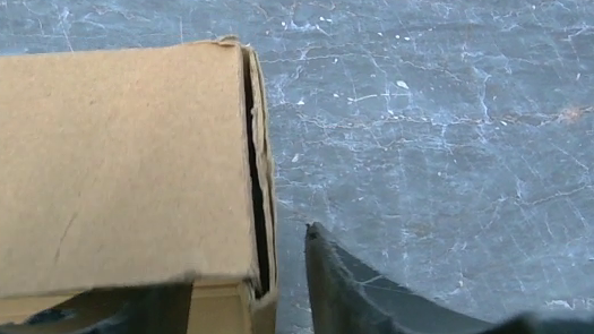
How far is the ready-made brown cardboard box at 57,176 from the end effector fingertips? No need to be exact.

~8 centimeters

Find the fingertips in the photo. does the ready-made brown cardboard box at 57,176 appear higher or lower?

higher

